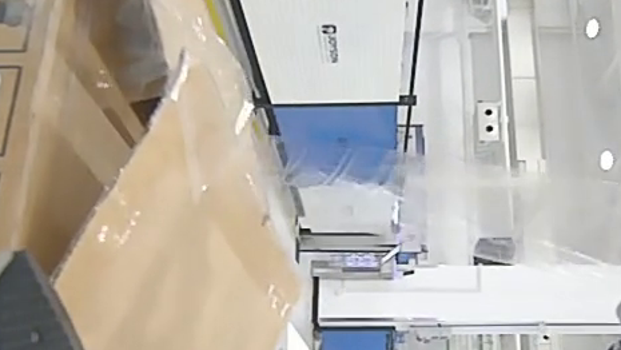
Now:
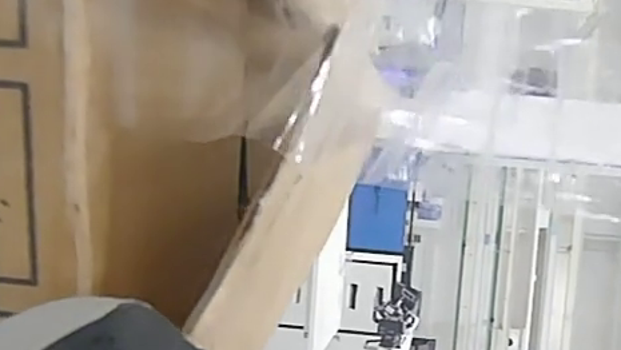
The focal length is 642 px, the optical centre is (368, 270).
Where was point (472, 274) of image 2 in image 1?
out of view
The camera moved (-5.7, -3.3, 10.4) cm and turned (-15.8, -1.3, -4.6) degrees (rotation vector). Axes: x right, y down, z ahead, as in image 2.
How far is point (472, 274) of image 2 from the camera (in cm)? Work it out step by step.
Same point in image 1: out of view, so can't triangulate
Estimated depth: about 721.6 cm
